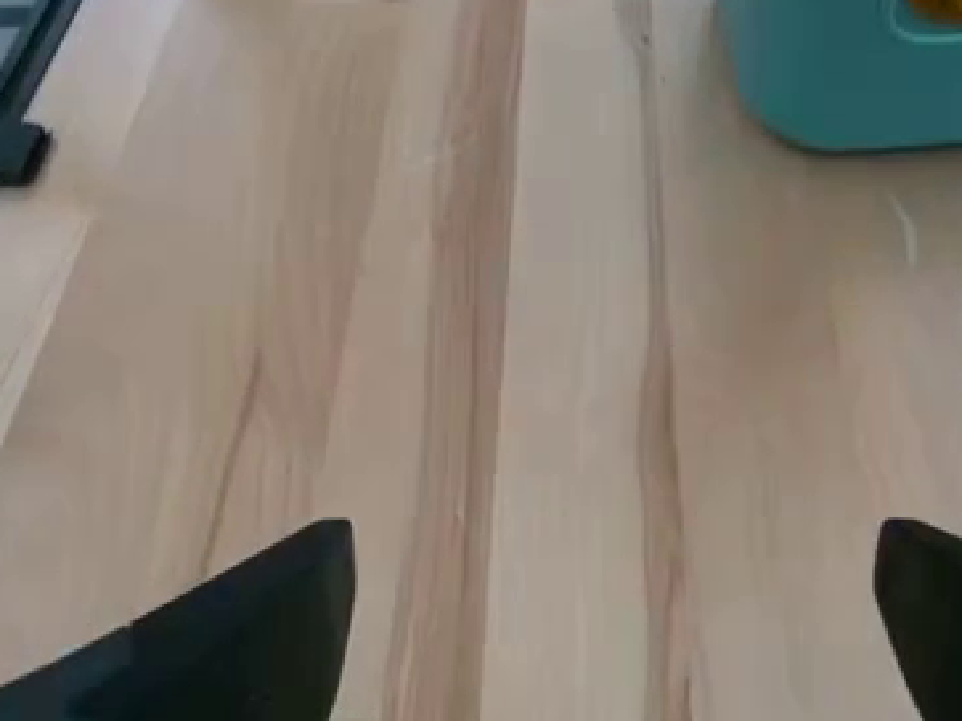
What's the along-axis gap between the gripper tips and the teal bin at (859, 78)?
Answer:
around 15.8cm
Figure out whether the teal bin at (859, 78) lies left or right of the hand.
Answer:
right
